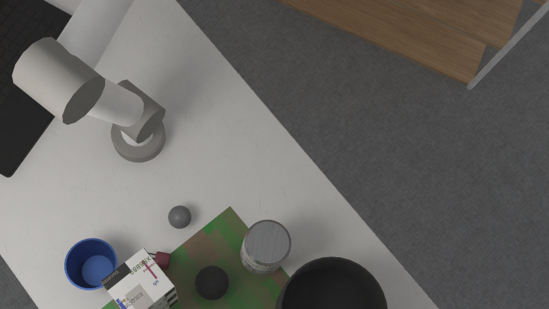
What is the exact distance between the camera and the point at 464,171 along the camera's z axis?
2.081 meters

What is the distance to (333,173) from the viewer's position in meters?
2.030

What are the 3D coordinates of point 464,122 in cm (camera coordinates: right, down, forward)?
(61.3, -10.5, 213.5)

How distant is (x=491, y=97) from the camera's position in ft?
7.129

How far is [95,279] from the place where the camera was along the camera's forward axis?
108.3 centimetres

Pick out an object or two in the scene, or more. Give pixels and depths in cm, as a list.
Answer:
- ball [211,283]: 105.0 cm
- can [265,247]: 102.3 cm

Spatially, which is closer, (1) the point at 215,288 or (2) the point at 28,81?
(2) the point at 28,81

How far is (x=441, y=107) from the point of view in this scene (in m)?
2.142

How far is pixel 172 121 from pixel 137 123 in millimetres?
178

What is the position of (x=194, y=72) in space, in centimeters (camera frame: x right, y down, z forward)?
(-14.9, -15.3, 122.2)

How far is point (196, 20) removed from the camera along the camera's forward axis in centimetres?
214.2

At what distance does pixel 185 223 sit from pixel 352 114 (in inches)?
43.39

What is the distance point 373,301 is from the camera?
3.573ft

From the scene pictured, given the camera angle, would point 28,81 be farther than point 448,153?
No

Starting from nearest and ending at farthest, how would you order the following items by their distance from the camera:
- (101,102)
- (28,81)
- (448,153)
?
(28,81) < (101,102) < (448,153)

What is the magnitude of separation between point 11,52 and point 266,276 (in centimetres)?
61.0

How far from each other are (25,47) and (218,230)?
48.6 centimetres

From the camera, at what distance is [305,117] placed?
2078 mm
